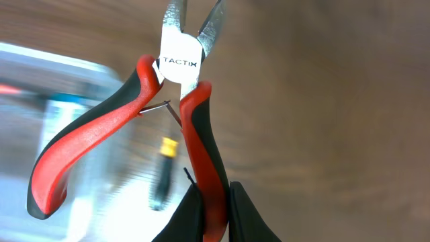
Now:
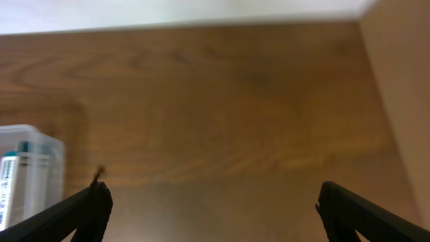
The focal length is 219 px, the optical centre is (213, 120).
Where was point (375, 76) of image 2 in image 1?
out of view
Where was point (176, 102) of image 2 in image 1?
[295, 69]
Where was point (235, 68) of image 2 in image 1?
[404, 38]
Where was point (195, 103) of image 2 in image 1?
[324, 78]
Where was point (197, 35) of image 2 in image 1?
out of view
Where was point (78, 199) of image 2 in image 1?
on the gripper
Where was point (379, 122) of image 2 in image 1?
out of view
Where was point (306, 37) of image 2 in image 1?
out of view
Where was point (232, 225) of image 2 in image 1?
out of view
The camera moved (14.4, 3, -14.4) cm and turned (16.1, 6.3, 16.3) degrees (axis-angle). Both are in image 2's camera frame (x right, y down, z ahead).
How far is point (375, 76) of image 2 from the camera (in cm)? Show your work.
In image 1: out of view, so can't triangulate
Estimated depth ≈ 50.3 cm
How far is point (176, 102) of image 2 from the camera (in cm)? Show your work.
In image 1: (295, 69)
Lens distortion: small
Without the rotation = (295, 69) rotated by (-16.1, -6.3, -16.3) degrees = (258, 115)
Parallax in x = 258 - 176 = 82 px
Pixels from centre = 258 - 213 = 45 px
Depth = (focal length · move right - pixels from centre · move ahead) / parallax = (219 · 14.4 - 45 · (-14.4)) / 82 = (3153.6 - (-648)) / 82 = 3801.6 / 82 = 46.4 cm
